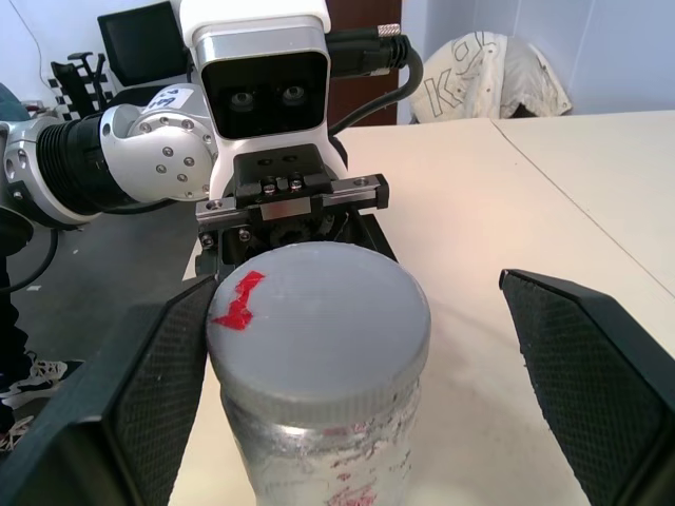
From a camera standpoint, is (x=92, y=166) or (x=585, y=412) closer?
(x=585, y=412)

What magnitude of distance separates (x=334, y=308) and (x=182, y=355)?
0.032m

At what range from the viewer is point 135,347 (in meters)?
0.063

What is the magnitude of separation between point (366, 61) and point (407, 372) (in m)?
0.120

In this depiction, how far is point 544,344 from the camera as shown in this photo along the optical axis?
0.083 meters

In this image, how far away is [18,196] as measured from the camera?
0.236 m

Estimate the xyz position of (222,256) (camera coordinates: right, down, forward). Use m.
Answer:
(-0.040, 0.001, 0.154)

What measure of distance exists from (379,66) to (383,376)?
0.123 m

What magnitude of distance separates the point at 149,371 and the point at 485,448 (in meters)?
0.223

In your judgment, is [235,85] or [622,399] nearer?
[622,399]

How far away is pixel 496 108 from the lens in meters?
1.121

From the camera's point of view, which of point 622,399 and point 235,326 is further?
point 235,326

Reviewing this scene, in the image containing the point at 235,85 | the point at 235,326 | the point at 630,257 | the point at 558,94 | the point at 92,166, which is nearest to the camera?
the point at 235,326

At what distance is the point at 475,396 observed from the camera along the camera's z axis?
0.847ft

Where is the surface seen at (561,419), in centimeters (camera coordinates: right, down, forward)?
(4.3, 3.1, 7.7)

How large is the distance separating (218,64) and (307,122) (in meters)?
0.046

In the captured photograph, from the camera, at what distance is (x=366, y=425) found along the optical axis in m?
0.081

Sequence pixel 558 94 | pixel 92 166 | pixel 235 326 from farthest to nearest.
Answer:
1. pixel 558 94
2. pixel 92 166
3. pixel 235 326

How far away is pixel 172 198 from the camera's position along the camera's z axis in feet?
0.819

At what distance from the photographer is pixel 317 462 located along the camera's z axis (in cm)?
8.4

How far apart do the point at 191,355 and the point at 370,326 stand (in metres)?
0.036

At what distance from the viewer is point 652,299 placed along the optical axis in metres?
0.318

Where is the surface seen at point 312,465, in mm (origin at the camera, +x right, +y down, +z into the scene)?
(-4, 43, 84)
